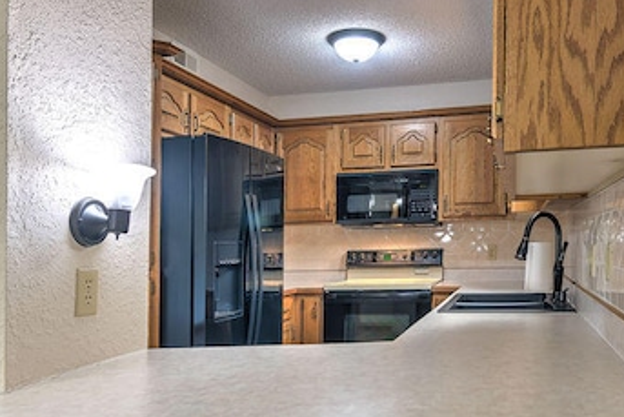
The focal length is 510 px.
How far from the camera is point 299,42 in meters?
3.67

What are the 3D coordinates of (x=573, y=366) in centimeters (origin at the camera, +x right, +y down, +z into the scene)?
(63, 38, 111)

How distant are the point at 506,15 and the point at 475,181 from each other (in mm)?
3294

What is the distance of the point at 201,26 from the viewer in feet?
11.5

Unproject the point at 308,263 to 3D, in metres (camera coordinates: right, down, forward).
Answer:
(-0.01, 0.53, 4.82)

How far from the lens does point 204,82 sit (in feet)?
11.9

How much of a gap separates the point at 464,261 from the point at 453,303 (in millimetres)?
1796

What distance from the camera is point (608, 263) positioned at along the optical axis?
1.49 meters

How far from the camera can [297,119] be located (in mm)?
4663

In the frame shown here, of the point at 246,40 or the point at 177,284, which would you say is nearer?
the point at 177,284

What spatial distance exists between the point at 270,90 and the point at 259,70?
49 centimetres

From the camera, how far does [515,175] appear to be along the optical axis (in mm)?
1493

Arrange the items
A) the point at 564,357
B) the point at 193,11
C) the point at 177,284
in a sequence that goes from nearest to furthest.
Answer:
the point at 564,357, the point at 177,284, the point at 193,11

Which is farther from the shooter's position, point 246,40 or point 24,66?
point 246,40

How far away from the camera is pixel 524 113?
2.91 feet

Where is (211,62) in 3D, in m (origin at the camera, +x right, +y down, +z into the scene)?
(-0.70, -1.05, 4.14)

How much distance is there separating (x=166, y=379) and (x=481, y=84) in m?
3.83

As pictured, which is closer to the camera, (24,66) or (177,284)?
(24,66)

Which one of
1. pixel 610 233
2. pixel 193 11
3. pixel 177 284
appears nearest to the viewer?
pixel 610 233

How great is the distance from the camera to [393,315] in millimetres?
3871

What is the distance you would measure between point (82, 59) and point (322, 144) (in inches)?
126

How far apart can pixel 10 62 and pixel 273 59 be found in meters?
2.87

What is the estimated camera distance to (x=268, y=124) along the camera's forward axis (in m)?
4.56
